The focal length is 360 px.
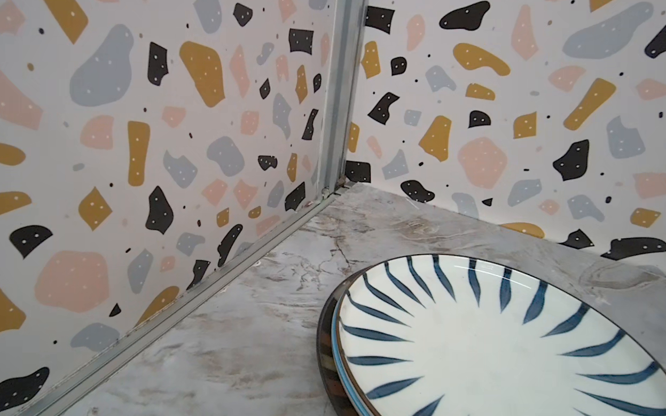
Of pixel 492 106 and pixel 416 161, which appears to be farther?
pixel 416 161

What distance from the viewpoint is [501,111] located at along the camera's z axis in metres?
0.497

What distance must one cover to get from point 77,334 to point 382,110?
18.28 inches

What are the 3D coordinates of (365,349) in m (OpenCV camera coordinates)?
(0.021, 0.091, 0.240)

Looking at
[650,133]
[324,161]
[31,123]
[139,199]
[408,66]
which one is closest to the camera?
[31,123]

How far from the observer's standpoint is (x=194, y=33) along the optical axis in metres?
0.319

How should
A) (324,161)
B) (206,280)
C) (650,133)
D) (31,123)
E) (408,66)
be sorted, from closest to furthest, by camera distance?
(31,123) < (206,280) < (650,133) < (408,66) < (324,161)

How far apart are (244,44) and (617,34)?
37.1 centimetres

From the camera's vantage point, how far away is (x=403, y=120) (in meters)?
0.550

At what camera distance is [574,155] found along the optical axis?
18.89 inches

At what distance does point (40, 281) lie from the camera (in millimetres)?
230

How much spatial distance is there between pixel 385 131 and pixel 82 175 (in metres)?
0.416

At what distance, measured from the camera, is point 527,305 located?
0.306 m

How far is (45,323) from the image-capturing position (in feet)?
0.782

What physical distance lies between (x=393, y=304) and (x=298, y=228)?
0.201 m

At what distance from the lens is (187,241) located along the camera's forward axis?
14.30 inches

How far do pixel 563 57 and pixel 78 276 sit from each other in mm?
527

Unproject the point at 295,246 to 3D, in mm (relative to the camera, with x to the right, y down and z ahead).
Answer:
(-44, 42, 393)

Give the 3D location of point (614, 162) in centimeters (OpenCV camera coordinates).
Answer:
(30.3, -4.1, 46.6)

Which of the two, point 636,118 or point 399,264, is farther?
point 636,118

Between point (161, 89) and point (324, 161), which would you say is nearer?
point (161, 89)

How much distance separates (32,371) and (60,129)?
0.177 m

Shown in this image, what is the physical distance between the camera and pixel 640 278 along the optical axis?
0.426 m
